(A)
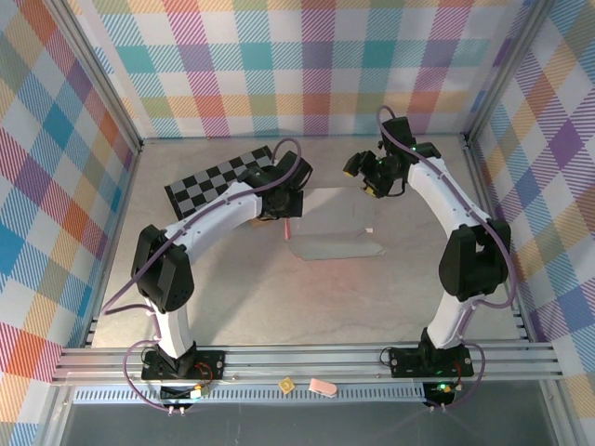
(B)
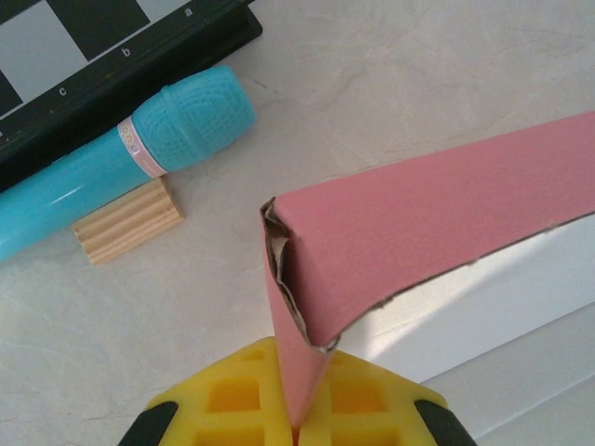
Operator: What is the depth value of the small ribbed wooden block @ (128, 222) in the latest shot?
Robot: ~218 millimeters
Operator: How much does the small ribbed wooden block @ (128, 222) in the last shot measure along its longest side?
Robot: ~61 millimeters
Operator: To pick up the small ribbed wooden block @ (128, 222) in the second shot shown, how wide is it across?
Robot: ~29 millimeters
